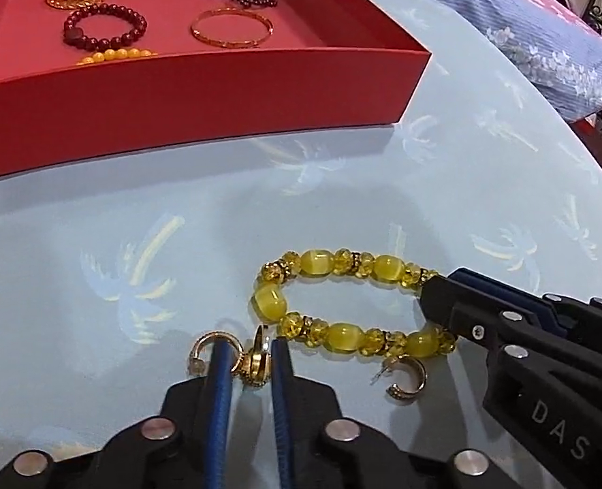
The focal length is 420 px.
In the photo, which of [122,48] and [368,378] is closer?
[368,378]

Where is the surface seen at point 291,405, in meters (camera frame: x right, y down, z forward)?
(-0.001, 0.036, 0.090)

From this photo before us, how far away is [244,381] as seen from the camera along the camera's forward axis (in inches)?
5.30

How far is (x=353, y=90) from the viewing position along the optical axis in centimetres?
19.7

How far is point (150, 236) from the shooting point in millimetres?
155

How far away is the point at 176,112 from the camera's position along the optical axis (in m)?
0.166

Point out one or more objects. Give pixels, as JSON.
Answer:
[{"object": "gold hoop earring", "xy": [409, 380]}]

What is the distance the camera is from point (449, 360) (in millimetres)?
159

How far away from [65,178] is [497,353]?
0.572 feet

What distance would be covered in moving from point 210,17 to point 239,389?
254mm

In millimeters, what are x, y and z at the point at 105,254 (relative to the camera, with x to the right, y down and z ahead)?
(-73, 4, 145)

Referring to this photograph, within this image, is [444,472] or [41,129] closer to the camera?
[444,472]

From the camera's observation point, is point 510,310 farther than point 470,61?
No

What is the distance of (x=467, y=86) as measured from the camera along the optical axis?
0.300 metres

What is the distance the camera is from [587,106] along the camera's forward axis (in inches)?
24.21

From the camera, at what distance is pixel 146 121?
0.163 metres

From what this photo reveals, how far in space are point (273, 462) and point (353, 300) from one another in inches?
2.75

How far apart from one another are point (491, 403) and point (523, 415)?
0.039ft
